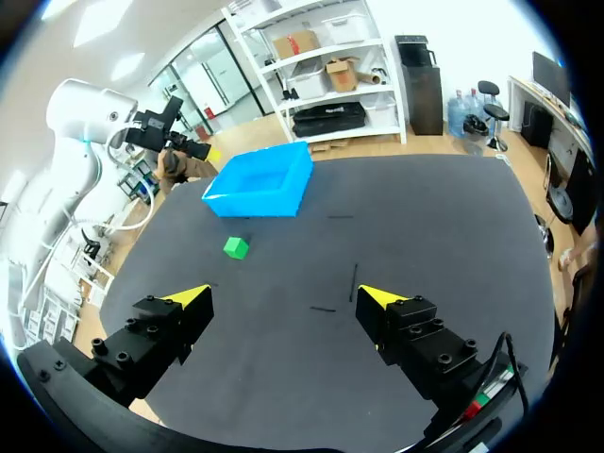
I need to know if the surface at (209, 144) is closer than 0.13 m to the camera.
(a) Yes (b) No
b
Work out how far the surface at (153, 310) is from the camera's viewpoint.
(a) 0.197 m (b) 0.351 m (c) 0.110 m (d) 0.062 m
d
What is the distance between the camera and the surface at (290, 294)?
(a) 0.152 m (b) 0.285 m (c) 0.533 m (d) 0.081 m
b
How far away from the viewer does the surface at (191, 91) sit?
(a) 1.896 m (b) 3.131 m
b
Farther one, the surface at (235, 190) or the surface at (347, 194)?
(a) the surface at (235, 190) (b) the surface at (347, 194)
a
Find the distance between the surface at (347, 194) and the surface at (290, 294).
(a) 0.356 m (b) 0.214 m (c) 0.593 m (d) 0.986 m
b
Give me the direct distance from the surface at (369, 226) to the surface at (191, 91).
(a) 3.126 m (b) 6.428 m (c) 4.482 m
c
